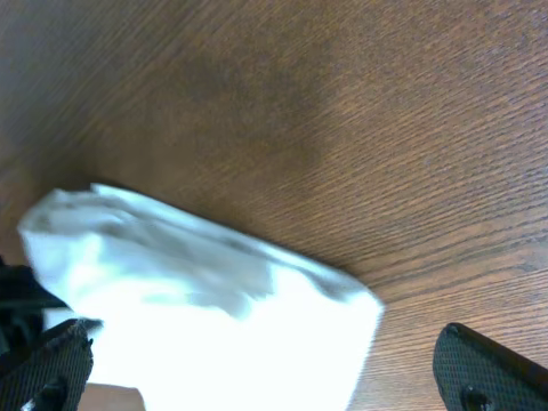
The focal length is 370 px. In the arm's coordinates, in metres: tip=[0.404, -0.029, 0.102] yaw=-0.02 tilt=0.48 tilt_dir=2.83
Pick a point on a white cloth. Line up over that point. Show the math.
White cloth: at (241, 323)
Going straight down, the gripper lands at: (360, 215)
Gap right in the picture ≈ -0.061 m
Gap up in the picture ≈ -0.072 m
Picture right, in the arm's axes = (cos(yaw), sin(yaw)) = (cos(-0.02), sin(-0.02)) = (1.000, -0.020)
Picture up, in the arm's axes = (-sin(yaw), cos(yaw)) = (0.020, 1.000)
Move = gap right × picture right + gap up × picture up = -0.061 × (1.000, -0.020) + (-0.072) × (0.020, 1.000) = (-0.062, -0.071) m
Goal = tip + move = (0.404, -0.029) + (-0.062, -0.071) = (0.342, -0.100) m
Distance to move = √((-0.062)² + (-0.071)²) = 0.094 m
Lined up before the move (within 0.02 m)? 0.094 ≥ 0.02, so no
